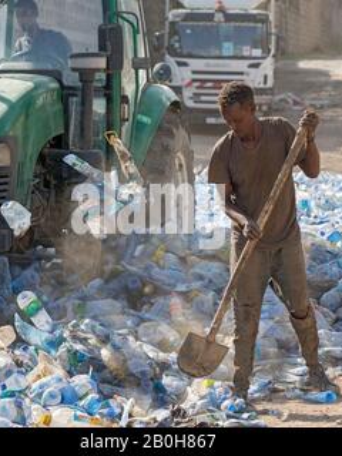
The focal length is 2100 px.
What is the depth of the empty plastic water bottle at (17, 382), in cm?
1138.9
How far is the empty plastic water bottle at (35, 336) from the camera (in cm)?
1265.2
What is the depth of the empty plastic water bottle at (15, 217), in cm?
1325.9
